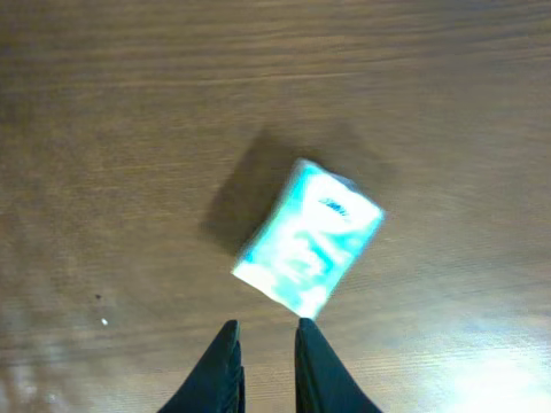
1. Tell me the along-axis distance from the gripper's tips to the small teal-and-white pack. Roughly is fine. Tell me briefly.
The approach depth from the fingertips to the small teal-and-white pack is about 10 cm.
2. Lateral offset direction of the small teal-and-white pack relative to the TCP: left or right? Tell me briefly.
To line up with the small teal-and-white pack, the gripper must shift right.
